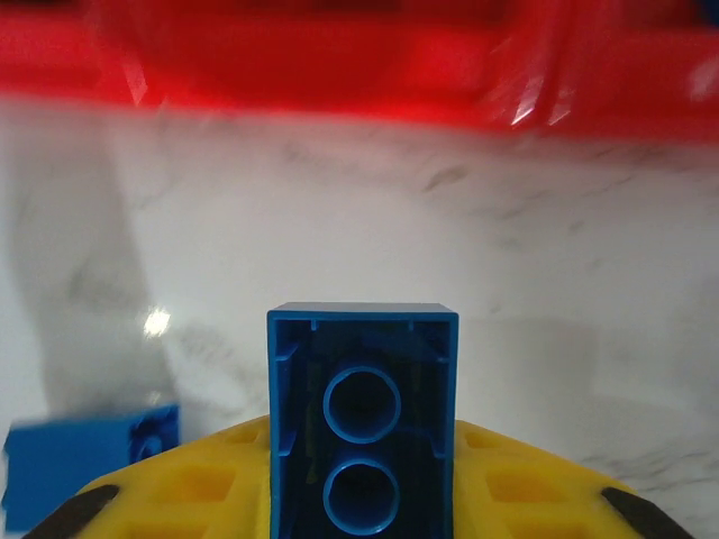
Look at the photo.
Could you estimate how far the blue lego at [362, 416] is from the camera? It's roughly 8.2 cm from the lens.
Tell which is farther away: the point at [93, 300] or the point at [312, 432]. the point at [93, 300]
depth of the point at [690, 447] It's about 14.1 cm away.
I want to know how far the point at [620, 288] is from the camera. Around 15.0 cm.
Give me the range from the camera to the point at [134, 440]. I'd estimate 13.2 cm.
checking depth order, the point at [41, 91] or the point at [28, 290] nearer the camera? I'd say the point at [41, 91].
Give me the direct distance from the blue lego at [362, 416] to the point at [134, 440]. 8.8 cm
